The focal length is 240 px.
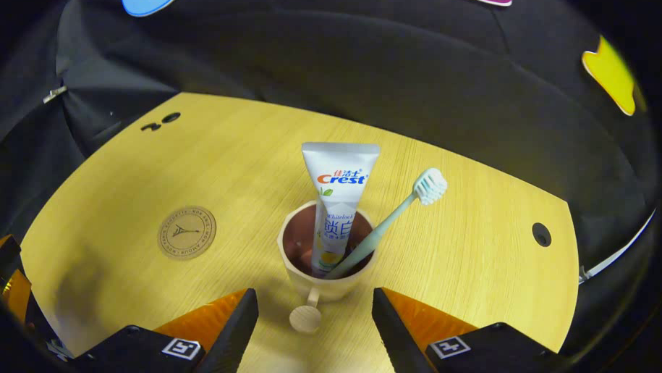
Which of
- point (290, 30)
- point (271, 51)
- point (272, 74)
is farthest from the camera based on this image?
point (272, 74)

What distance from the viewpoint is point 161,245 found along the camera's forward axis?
248mm

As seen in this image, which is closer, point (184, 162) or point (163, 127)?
point (184, 162)

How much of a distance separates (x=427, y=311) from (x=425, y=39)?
33.4 cm

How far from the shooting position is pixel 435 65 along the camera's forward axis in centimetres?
26.8

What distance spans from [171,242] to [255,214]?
129mm

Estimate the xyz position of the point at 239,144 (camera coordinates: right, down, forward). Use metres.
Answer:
(-0.168, -0.089, 0.401)

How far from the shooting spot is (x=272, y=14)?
0.260 metres

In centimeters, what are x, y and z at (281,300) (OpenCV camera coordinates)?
(-5.1, 13.9, 22.0)

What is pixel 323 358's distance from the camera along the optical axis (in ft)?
0.576

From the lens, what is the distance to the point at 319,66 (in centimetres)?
35.0

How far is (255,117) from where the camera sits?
0.470 m

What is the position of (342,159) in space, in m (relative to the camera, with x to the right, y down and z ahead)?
(0.007, -0.018, 0.141)

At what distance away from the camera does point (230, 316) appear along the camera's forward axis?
0.096m

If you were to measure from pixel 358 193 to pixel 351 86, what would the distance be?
0.979 ft

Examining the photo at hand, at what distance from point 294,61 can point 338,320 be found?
1.441 ft

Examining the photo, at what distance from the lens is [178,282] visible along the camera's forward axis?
0.710 feet

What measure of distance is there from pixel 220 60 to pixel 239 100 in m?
0.145

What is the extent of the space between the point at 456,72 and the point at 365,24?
147 mm

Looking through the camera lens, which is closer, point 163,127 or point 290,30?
point 290,30

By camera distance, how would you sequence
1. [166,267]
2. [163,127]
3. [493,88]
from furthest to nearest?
[163,127], [493,88], [166,267]

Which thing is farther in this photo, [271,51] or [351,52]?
[271,51]

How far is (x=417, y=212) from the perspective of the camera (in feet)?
1.023
